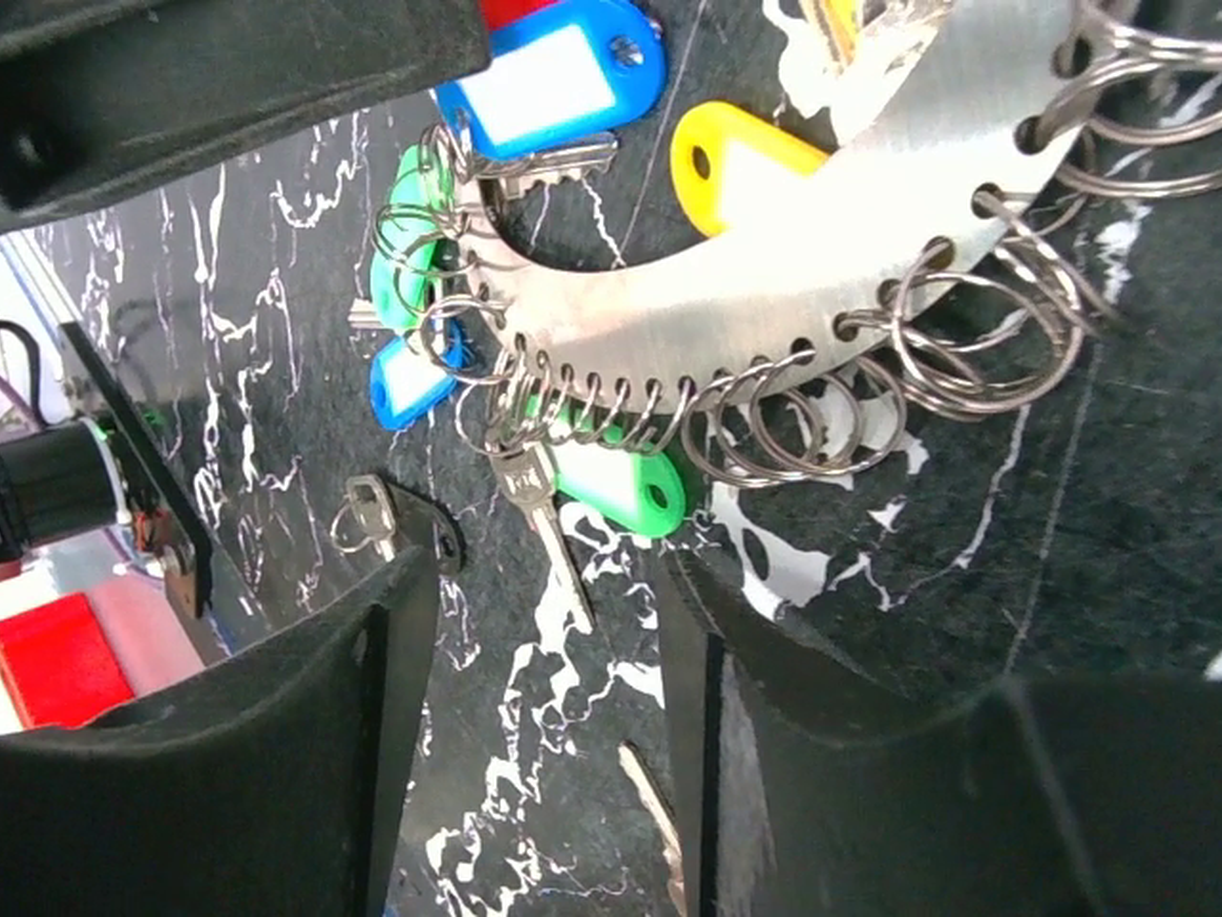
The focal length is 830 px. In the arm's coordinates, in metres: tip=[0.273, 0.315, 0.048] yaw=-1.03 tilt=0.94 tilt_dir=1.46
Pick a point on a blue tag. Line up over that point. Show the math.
Blue tag: at (569, 85)
Going straight down, the gripper lands at: (646, 521)
Offset right in the picture ≈ -0.014 m
Offset up in the picture ≈ 0.081 m
Picture right, in the arm's axes = (cos(yaw), sin(yaw)) = (cos(-1.03), sin(-1.03)) = (0.515, -0.857)
Picture up, in the arm's axes = (-sin(yaw), cos(yaw)) = (0.857, 0.515)
Move = offset right · picture right + offset up · picture up = -0.014 · (0.515, -0.857) + 0.081 · (0.857, 0.515) = (0.062, 0.054) m
Goal = tip + move = (0.273, 0.315) + (0.062, 0.054) = (0.335, 0.369) m
Length of the move = √(0.062² + 0.054²) = 0.082 m
Lined up before moving (within 0.02 m)? 0.082 ≥ 0.02, so no
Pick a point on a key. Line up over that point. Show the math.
Key: at (526, 476)
Going straight down, the gripper lands at: (646, 521)
Offset right in the picture ≈ -0.040 m
Offset up in the picture ≈ -0.001 m
Picture right, in the arm's axes = (cos(yaw), sin(yaw)) = (cos(-1.03), sin(-1.03)) = (0.515, -0.857)
Picture up, in the arm's axes = (-sin(yaw), cos(yaw)) = (0.857, 0.515)
Move = offset right · picture right + offset up · picture up = -0.040 · (0.515, -0.857) + (-0.001) · (0.857, 0.515) = (-0.021, 0.034) m
Goal = tip + move = (0.273, 0.315) + (-0.021, 0.034) = (0.252, 0.349) m
Length of the move = √((-0.021)² + 0.034²) = 0.040 m
Lined up before moving (within 0.02 m)? 0.040 ≥ 0.02, so no
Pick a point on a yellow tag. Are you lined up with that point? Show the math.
Yellow tag: at (737, 157)
Going straight down, the gripper lands at: (646, 521)
Offset right in the picture ≈ 0.019 m
Offset up in the picture ≈ 0.069 m
Picture right, in the arm's axes = (cos(yaw), sin(yaw)) = (cos(-1.03), sin(-1.03)) = (0.515, -0.857)
Picture up, in the arm's axes = (-sin(yaw), cos(yaw)) = (0.857, 0.515)
Move = offset right · picture right + offset up · picture up = 0.019 · (0.515, -0.857) + 0.069 · (0.857, 0.515) = (0.069, 0.019) m
Goal = tip + move = (0.273, 0.315) + (0.069, 0.019) = (0.342, 0.334) m
Length of the move = √(0.069² + 0.019²) = 0.072 m
Lined up (within 0.02 m)? 0.072 ≥ 0.02, so no
